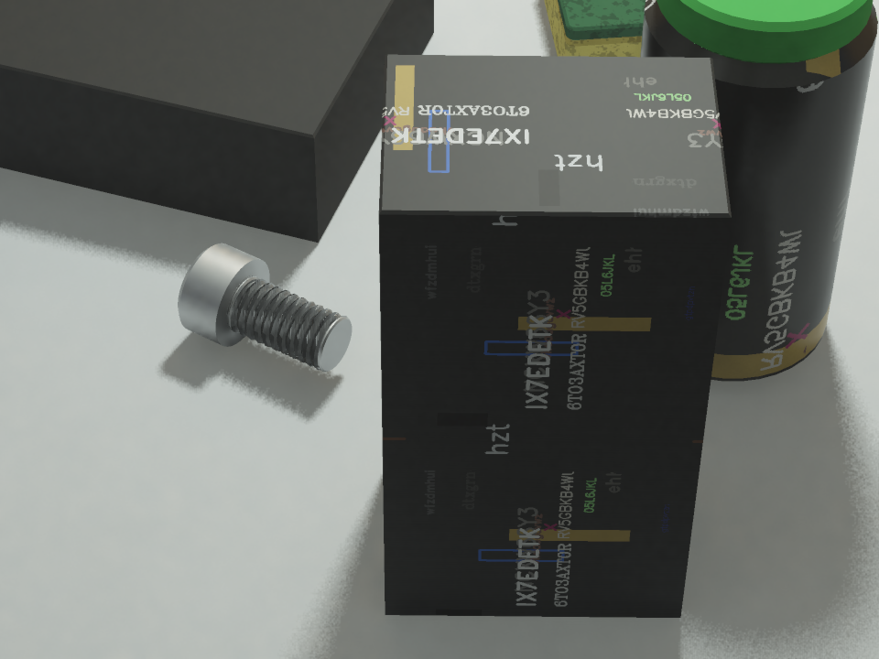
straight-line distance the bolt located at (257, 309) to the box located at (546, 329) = 169 mm
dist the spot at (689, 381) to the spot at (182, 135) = 245 mm
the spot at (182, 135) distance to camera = 801 mm
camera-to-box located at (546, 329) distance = 615 mm
